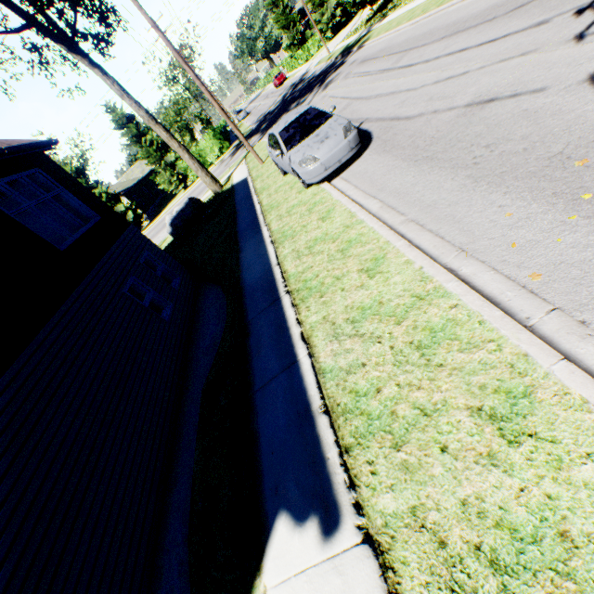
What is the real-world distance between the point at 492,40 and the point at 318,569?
1115cm

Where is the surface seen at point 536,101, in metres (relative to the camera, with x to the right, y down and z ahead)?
(3.91, -3.18, 4.84)

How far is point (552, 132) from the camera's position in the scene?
4191 mm

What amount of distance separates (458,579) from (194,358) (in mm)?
8106

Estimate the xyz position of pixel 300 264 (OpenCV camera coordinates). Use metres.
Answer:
(0.07, -0.66, 6.13)

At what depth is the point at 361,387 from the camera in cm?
339

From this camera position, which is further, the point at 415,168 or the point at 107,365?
the point at 107,365

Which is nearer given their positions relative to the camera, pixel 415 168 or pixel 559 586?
pixel 559 586

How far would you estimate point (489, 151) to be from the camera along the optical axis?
4793 mm

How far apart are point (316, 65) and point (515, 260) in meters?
38.2

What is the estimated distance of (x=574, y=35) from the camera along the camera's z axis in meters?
5.33

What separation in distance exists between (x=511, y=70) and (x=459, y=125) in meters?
1.60

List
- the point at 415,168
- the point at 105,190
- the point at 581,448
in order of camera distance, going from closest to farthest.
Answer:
the point at 581,448 < the point at 415,168 < the point at 105,190

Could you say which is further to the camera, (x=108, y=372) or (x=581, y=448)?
(x=108, y=372)

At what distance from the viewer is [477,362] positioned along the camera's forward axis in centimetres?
278

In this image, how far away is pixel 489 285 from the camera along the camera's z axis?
334 centimetres

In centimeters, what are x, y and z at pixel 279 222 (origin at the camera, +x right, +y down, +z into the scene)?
(-49, -213, 848)

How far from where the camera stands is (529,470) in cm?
211

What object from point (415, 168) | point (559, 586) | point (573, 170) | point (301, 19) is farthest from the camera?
point (301, 19)

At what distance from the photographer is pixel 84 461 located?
17.0ft

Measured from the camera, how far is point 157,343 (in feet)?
28.0

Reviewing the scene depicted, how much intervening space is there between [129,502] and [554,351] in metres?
6.74

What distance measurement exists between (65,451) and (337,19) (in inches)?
2137
